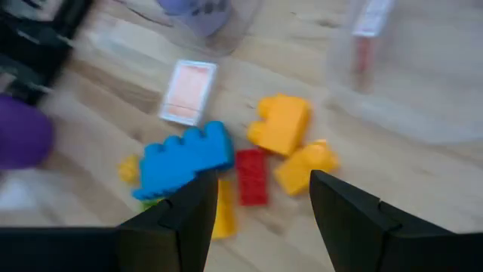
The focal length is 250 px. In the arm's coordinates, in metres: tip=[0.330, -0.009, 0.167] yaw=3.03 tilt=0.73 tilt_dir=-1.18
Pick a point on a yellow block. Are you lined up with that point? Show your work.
Yellow block: at (314, 158)
Going straight down, the gripper lands at: (316, 192)
Offset right in the image ≈ 0.008 m
Offset up in the image ≈ 0.030 m
Image right, in the arm's axes = (cos(yaw), sin(yaw)) = (cos(3.03), sin(3.03)) = (-0.994, 0.111)
Image up, in the arm's axes = (-sin(yaw), cos(yaw)) = (-0.111, -0.994)
Move = offset right × image right + offset up × image up = 0.008 × (-0.994, 0.111) + 0.030 × (-0.111, -0.994) = (-0.011, -0.029) m
Goal = tip + move = (0.330, -0.009) + (-0.011, -0.029) = (0.319, -0.038) m
Length of the move = √((-0.011)² + (-0.029)²) = 0.031 m
Lined up (within 0.02 m)? 0.031 ≥ 0.02, so no
